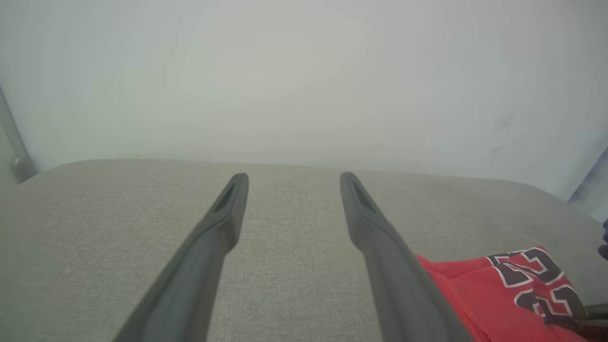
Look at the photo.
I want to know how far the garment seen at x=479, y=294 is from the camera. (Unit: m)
Depth: 0.242 m.
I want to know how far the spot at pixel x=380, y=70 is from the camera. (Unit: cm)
Maybe 59.2 cm.
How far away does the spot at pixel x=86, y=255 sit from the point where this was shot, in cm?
Around 23.0 cm.
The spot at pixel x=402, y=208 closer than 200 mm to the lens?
nope
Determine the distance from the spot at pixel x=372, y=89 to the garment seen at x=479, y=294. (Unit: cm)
roughly 49.6 cm
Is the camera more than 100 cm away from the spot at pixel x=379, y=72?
nope
